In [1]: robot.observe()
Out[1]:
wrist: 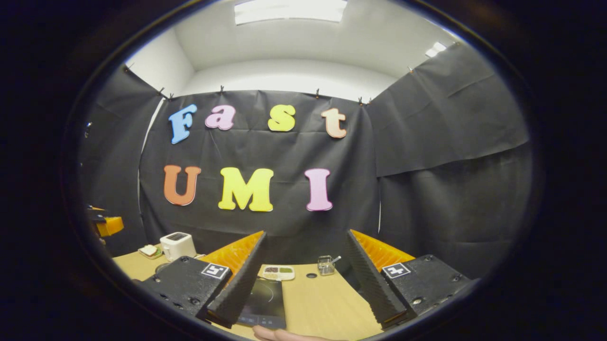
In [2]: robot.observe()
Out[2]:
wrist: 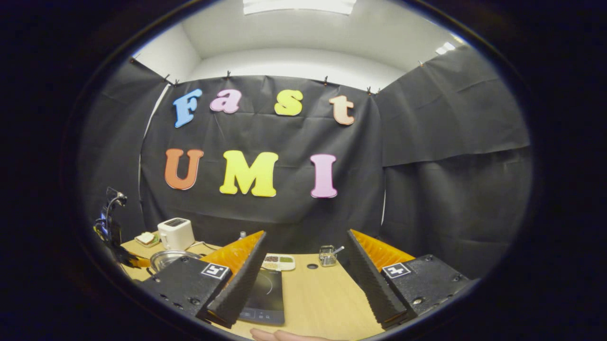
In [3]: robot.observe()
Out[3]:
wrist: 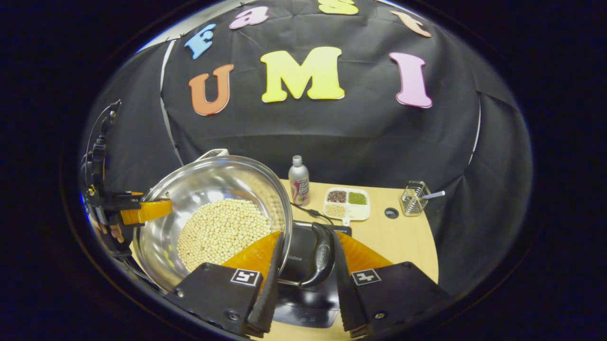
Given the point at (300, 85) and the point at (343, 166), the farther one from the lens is the point at (343, 166).
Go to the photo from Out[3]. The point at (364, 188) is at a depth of 59.0 cm.
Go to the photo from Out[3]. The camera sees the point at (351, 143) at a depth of 64.2 cm.
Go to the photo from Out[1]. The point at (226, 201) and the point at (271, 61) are 215.4 cm apart.
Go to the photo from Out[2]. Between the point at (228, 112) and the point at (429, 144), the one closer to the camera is the point at (429, 144).
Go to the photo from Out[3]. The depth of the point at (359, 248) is 10.0 cm.
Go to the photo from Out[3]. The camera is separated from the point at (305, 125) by 65.0 cm.
